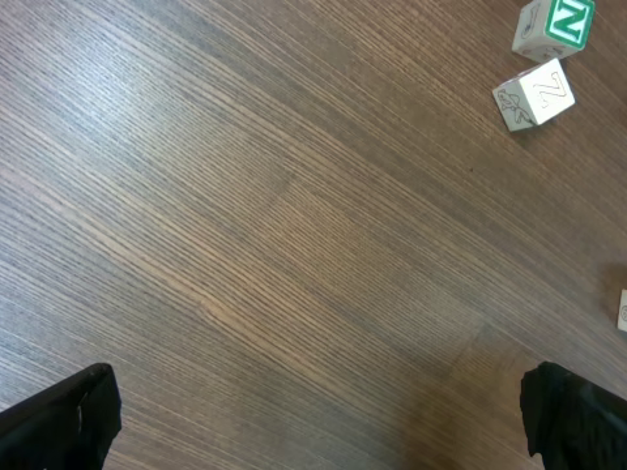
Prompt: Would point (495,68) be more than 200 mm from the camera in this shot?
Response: Yes.

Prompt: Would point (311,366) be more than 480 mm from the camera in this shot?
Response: No.

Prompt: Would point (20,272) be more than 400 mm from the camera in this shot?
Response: No.

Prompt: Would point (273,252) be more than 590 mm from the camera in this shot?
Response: No.

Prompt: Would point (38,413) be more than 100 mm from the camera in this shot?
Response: No.

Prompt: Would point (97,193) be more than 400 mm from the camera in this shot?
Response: No.

